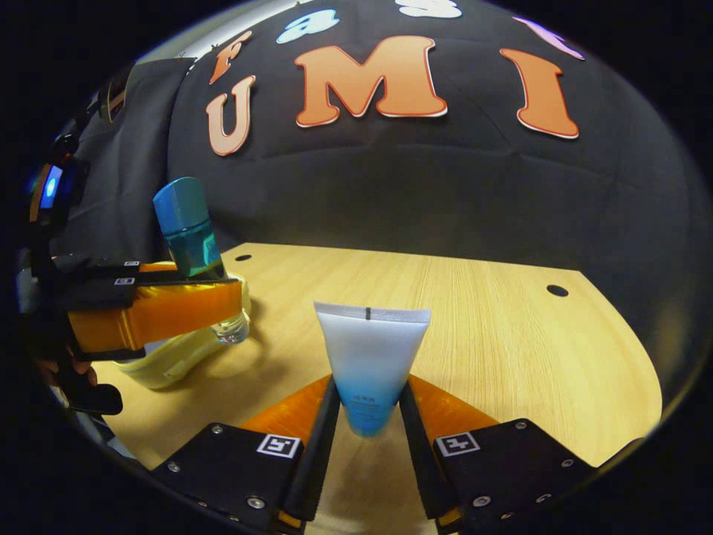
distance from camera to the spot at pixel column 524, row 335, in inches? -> Looks like 11.8 in.
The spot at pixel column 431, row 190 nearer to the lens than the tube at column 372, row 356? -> no
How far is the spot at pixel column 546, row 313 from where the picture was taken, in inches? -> Approximately 13.4 in.
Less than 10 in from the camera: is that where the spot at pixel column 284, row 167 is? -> no
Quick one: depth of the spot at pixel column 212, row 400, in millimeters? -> The depth is 219 mm.
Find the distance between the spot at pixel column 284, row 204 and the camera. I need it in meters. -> I'd say 0.667 m.
